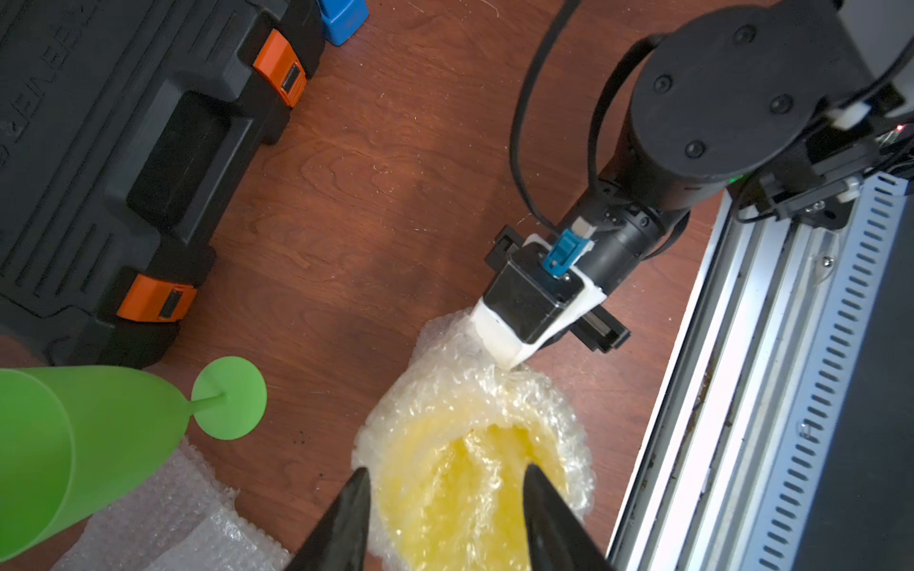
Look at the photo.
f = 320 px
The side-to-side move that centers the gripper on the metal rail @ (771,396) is 0.295 m to the right.
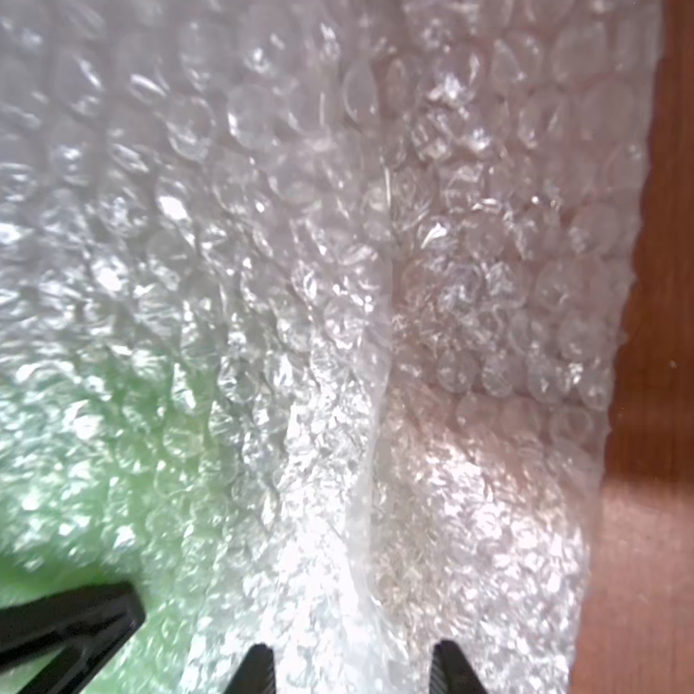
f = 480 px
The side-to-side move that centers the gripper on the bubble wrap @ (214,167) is 0.028 m to the left.
